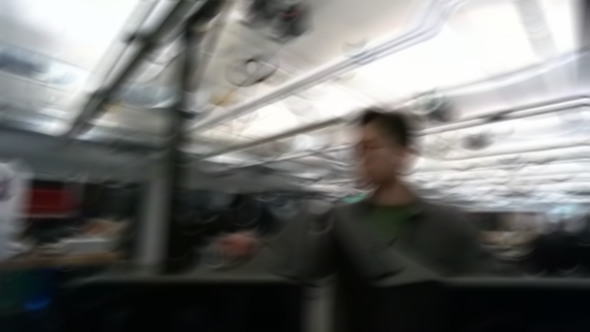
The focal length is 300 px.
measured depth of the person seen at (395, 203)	0.85 meters.
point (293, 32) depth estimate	2.77 meters.
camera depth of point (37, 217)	3.32 meters.
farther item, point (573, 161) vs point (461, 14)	Point (573, 161).
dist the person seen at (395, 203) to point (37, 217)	4.07 meters.
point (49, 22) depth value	2.78 meters.
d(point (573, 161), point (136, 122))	7.02 meters.
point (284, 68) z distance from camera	3.58 meters.
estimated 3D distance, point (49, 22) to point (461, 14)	3.82 meters.
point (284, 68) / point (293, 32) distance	0.83 meters.
